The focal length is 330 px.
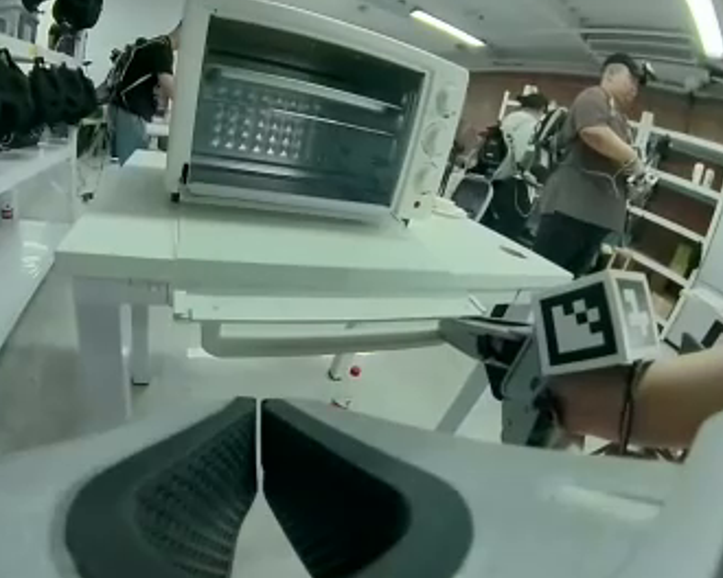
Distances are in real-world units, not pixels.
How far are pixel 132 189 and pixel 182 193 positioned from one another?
0.098m

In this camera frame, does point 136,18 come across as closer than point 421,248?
No

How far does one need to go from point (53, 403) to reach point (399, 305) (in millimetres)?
1085

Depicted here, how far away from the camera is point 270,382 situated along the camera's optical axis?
1.219 metres

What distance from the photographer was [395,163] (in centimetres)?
50.6

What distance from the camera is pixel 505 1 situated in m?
3.034

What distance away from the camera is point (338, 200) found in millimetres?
489

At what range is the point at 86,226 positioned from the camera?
248 mm

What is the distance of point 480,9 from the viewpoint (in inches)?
134.29

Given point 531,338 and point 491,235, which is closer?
point 531,338

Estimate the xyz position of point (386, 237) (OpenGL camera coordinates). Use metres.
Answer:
(0.038, 0.074, -0.489)

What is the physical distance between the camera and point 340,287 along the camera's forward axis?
360mm

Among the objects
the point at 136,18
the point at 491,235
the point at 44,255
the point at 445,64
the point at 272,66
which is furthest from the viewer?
the point at 136,18

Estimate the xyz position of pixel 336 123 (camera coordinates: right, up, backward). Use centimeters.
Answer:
(-2.6, 23.1, -43.3)

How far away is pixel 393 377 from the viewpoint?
1498 mm

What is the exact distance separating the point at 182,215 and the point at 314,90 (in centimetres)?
24.7

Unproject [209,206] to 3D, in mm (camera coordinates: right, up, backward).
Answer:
(-198, 108, -395)

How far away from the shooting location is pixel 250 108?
1.204 feet

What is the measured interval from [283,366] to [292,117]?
3.569 ft

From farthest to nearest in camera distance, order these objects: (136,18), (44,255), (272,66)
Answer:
1. (136,18)
2. (44,255)
3. (272,66)

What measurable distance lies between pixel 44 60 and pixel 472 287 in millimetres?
1373

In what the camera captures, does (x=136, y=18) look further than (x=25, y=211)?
Yes

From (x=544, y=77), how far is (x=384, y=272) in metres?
5.249
